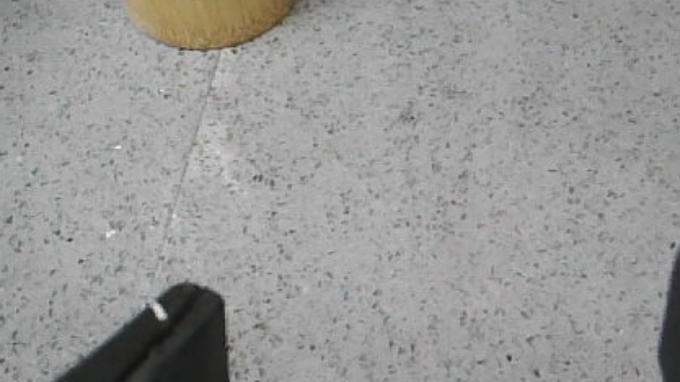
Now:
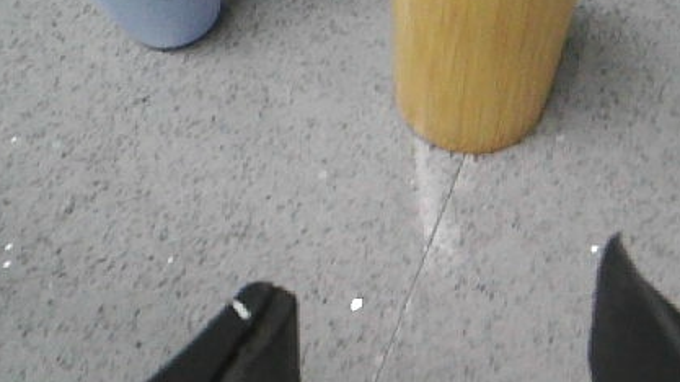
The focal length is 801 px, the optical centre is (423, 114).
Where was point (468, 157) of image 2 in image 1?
[225, 51]
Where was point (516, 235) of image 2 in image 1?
[291, 116]
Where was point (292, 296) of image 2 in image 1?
on the gripper
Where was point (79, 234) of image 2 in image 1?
out of view
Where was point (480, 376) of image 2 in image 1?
[270, 269]
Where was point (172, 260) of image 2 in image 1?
out of view
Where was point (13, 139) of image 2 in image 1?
out of view
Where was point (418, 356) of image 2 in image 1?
[193, 268]
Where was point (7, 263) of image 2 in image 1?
out of view
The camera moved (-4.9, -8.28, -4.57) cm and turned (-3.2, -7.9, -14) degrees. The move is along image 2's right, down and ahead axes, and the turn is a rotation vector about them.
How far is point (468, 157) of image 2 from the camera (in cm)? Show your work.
Match in image 1: (225, 51)
Lens distortion: small
Without the rotation = (225, 51) rotated by (3.2, 7.9, 14) degrees = (363, -24)
Shift in y = -24 − 157 = -181 px
Pixels from centre = -24 − 114 = -138 px
Depth = (focal length × move down − pixels from centre × move ahead) ÷ shift = (801 × (-8.28) − (-138) × (-4.57)) ÷ (-181) = (-6632.28 − 630.66) ÷ (-181) = -7262.94 ÷ (-181) = 40.1 cm
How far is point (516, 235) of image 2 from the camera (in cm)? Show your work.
Match in image 1: (291, 116)
Lens distortion: small
Without the rotation = (291, 116) rotated by (3.2, 7.9, 14) degrees = (410, 54)
Shift in y = 54 − 235 = -181 px
Pixels from centre = 54 − 114 = -60 px
Depth = (focal length × move down − pixels from centre × move ahead) ÷ shift = (801 × (-8.28) − (-60) × (-4.57)) ÷ (-181) = (-6632.28 − 274.2) ÷ (-181) = -6906.48 ÷ (-181) = 38.2 cm
